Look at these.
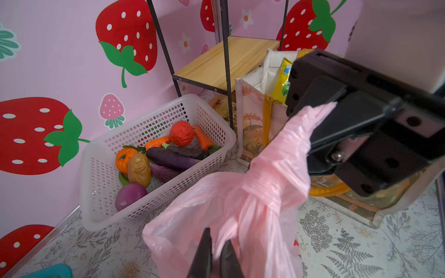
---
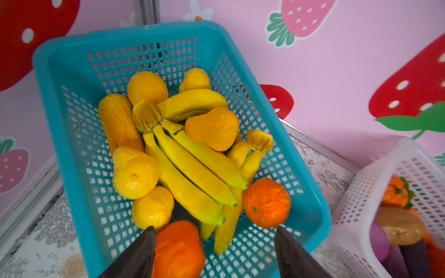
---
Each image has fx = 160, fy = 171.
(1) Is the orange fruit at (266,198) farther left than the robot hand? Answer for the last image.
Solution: No.
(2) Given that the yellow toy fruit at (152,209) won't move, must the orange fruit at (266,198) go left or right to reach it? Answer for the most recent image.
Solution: Left.
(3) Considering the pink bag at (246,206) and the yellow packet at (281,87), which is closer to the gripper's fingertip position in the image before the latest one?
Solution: The pink bag.
